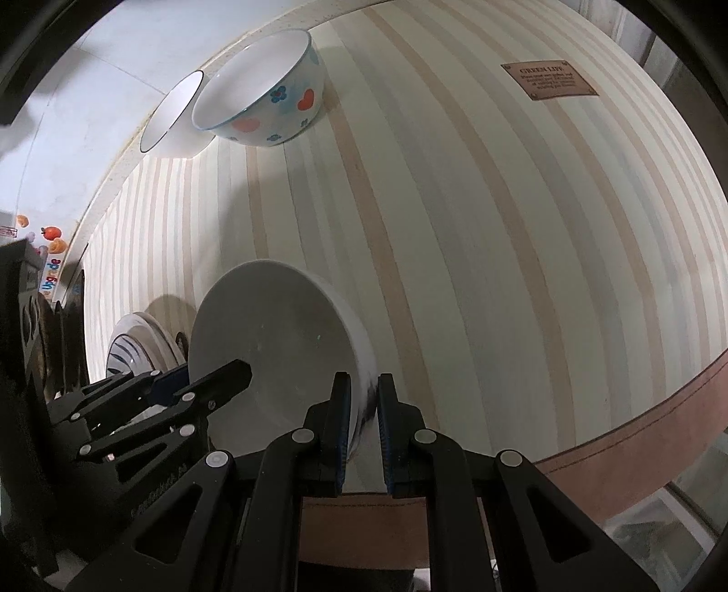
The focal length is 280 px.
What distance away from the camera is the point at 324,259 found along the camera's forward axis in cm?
16.8

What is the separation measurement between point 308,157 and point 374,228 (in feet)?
0.257

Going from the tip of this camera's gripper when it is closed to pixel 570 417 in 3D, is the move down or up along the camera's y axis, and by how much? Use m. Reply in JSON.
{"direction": "down", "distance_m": 0.023}

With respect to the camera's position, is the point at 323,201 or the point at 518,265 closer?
the point at 518,265

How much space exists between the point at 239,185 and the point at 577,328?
0.255m

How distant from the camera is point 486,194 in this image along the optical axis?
0.137 metres

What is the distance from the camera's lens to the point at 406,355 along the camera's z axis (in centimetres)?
14.9

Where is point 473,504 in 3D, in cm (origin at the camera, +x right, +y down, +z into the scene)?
(2.5, 4.4, 4.9)

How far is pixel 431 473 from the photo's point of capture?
2.53 inches

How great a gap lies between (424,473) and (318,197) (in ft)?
0.540

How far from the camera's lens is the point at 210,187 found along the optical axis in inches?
8.31

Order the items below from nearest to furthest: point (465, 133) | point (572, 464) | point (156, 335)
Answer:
point (572, 464) → point (465, 133) → point (156, 335)

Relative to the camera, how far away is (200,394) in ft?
0.390

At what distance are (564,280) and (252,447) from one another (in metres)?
0.191

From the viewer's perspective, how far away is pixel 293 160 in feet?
0.594

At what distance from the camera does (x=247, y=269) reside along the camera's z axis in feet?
0.413

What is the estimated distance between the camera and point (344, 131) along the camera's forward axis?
0.169 meters

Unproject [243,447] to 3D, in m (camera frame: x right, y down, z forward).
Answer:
(-0.066, 0.075, 0.131)

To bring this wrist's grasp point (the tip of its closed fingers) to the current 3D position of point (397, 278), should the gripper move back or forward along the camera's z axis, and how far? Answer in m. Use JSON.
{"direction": "forward", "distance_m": 0.024}

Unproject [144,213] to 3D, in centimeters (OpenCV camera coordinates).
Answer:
(-27.9, -12.3, 26.0)

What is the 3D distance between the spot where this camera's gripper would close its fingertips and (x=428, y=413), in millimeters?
42

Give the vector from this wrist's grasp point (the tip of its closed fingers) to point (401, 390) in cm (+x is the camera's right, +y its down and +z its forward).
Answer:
(1.9, 0.8, 2.0)

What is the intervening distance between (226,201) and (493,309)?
8.35 inches

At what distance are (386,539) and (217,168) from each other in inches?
13.04

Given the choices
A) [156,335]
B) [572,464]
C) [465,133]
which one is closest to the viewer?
[572,464]

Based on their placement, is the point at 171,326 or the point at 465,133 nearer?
the point at 465,133
